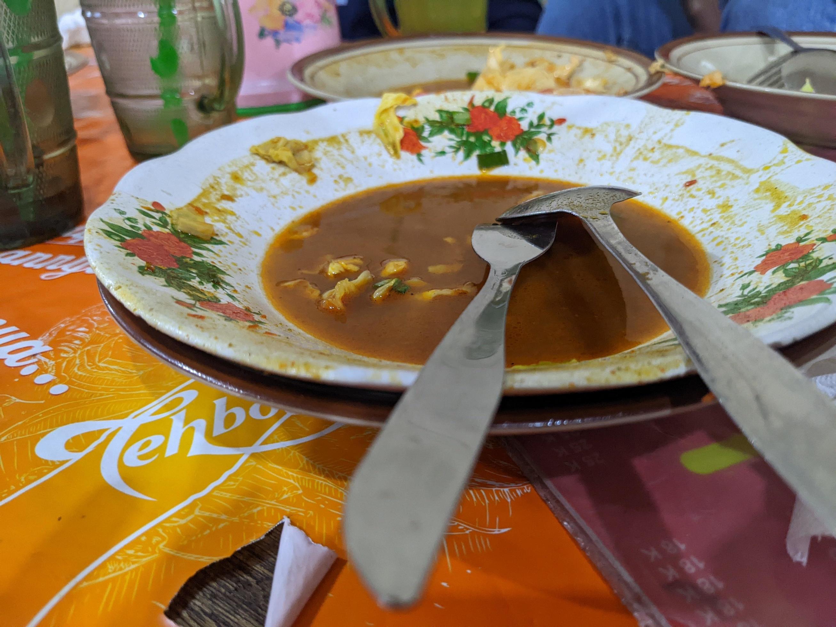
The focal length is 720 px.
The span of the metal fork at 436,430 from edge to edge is 2.3 cm.
